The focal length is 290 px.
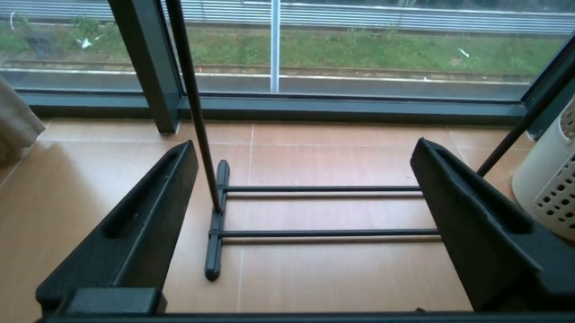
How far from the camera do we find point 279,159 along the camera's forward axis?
0.950 m
